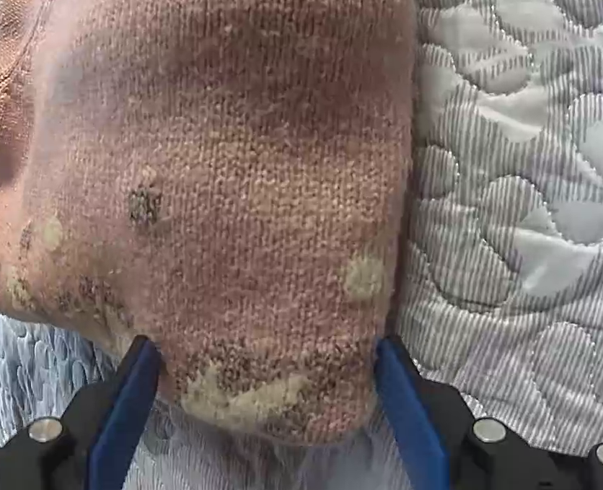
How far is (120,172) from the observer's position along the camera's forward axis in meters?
0.12

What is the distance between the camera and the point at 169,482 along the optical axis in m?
0.18

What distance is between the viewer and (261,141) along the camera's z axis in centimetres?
10.7

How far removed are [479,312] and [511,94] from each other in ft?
0.23

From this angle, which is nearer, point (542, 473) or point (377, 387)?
point (542, 473)

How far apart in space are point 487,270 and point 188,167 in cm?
9.3

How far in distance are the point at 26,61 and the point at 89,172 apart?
0.10m

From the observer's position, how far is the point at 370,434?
0.457 feet

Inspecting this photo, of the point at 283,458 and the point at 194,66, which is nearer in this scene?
the point at 194,66

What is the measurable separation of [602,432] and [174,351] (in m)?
0.13

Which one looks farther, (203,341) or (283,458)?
(283,458)

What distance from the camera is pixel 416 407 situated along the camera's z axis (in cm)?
8.9

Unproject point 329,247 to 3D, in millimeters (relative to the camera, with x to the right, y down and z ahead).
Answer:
(7, 1, 109)

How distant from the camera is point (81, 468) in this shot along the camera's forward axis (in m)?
0.07

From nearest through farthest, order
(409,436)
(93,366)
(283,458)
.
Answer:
(409,436) → (283,458) → (93,366)

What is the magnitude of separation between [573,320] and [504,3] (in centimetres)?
10.4

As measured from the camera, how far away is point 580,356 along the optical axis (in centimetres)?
10.9

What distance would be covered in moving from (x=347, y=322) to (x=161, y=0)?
0.10 meters

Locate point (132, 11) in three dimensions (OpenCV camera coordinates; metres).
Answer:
(-0.045, -0.064, 0.101)

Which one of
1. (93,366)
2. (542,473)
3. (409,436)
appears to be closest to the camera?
(542,473)

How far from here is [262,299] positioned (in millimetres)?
111

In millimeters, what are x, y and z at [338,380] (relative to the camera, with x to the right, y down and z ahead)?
(10, 36, 113)

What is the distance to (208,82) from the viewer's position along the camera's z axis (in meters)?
0.10
